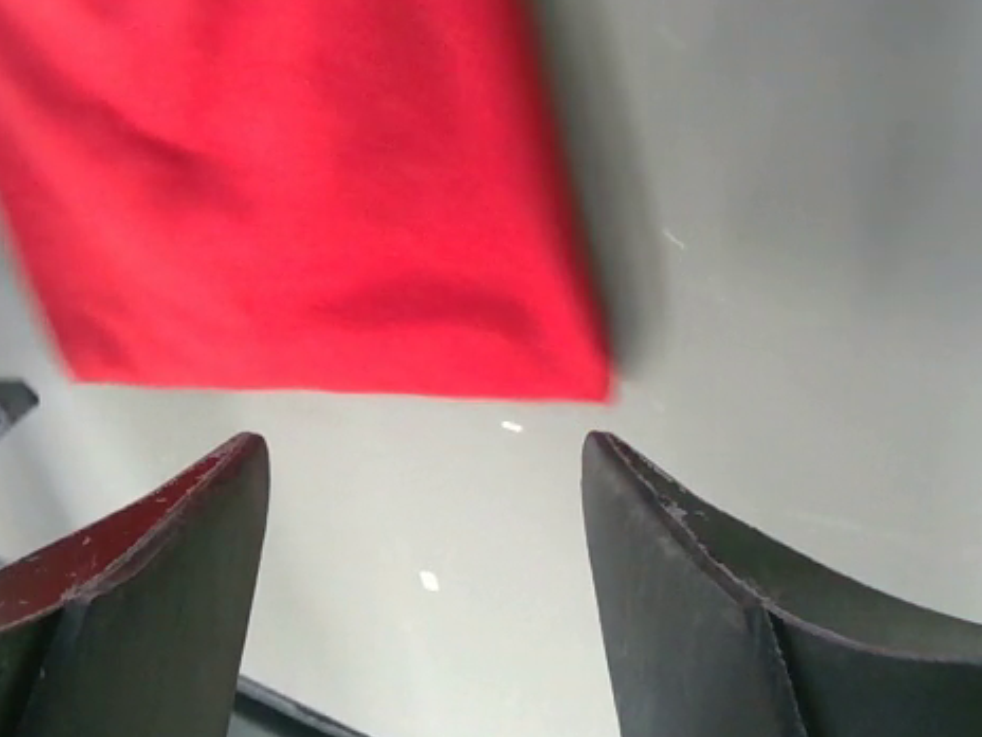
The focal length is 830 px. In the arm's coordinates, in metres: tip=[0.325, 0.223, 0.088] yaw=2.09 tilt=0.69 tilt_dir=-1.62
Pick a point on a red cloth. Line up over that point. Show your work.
Red cloth: pixel (235, 39)
Going straight down, the gripper lands at: (578, 306)
Gap right in the picture ≈ -0.094 m
Gap up in the picture ≈ 0.050 m
Picture right, in the arm's axes = (cos(yaw), sin(yaw)) = (cos(2.09), sin(2.09)) = (-0.496, 0.868)
Picture up, in the arm's axes = (-sin(yaw), cos(yaw)) = (-0.868, -0.496)
Move = gap right × picture right + gap up × picture up = -0.094 × (-0.496, 0.868) + 0.050 × (-0.868, -0.496) = (0.003, -0.106) m
Goal = tip + move = (0.325, 0.223) + (0.003, -0.106) = (0.328, 0.117) m
Length of the move = √(0.003² + (-0.106)²) = 0.106 m
Lined up before the move (within 0.02 m)? 0.106 ≥ 0.02, so no
